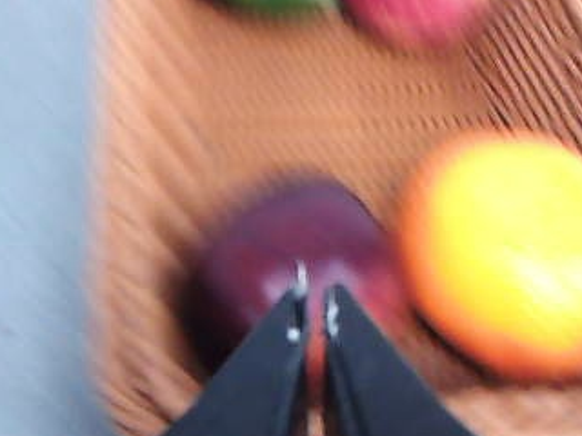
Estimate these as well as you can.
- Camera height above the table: 263 millimeters
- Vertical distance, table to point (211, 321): 55 millimeters
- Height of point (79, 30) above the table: 0 millimeters
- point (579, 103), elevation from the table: 45 millimeters
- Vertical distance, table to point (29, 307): 0 millimeters
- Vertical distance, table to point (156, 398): 61 millimeters
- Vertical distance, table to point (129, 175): 66 millimeters
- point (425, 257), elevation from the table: 53 millimeters
